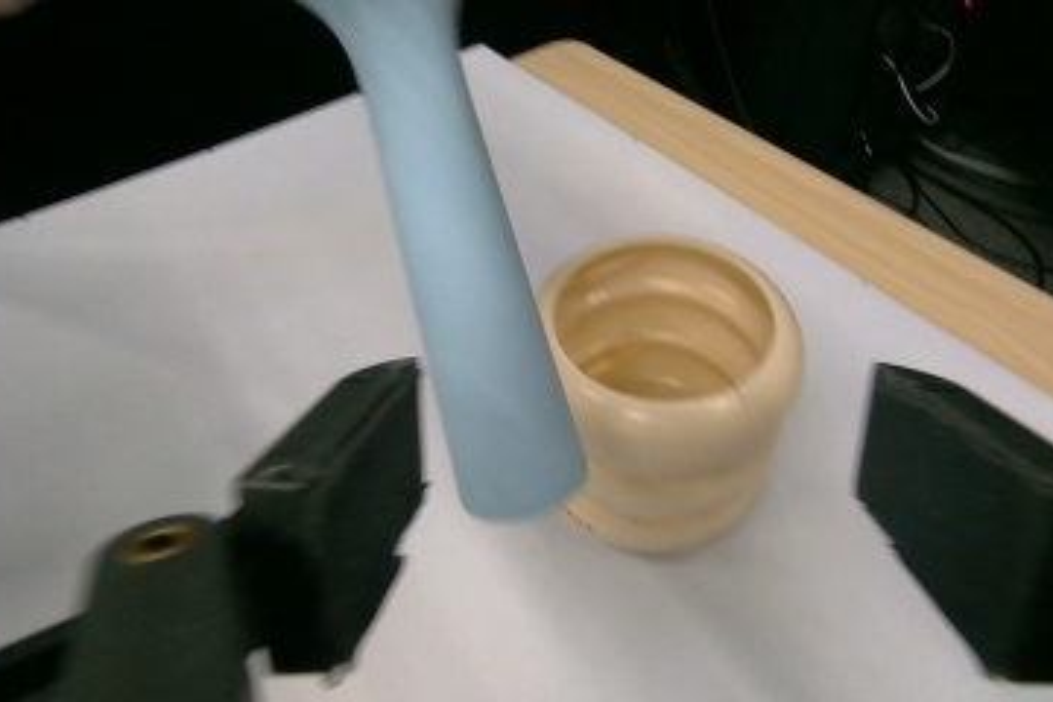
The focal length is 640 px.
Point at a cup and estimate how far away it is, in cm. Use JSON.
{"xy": [671, 326], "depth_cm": 28.1}
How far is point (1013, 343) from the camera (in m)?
0.361
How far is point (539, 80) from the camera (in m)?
0.529
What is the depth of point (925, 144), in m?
1.529
